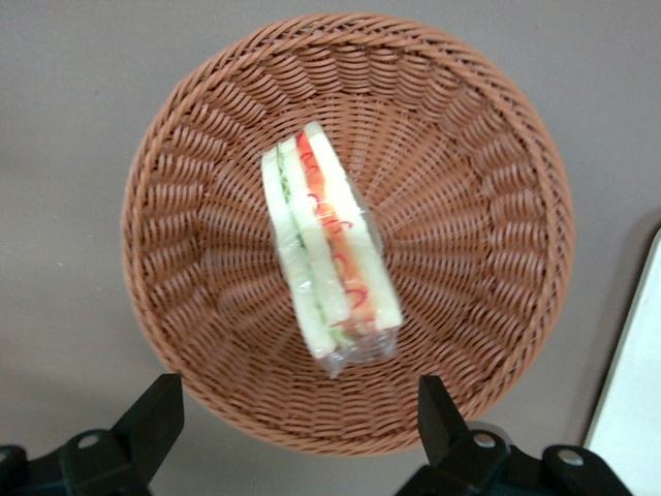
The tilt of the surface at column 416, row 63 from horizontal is 64°.
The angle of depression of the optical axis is 79°.
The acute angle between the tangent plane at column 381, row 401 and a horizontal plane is 58°.
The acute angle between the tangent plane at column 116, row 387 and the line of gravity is 90°.
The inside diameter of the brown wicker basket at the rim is 27.2 cm.
